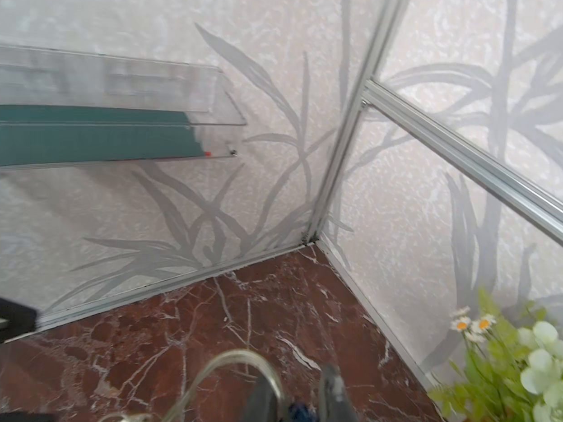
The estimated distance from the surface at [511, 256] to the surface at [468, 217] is 80 millimeters.
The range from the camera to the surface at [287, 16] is 461 millimeters.
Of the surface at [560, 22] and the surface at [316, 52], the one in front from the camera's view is the surface at [560, 22].
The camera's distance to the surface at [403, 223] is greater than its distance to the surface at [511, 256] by 154 millimeters.
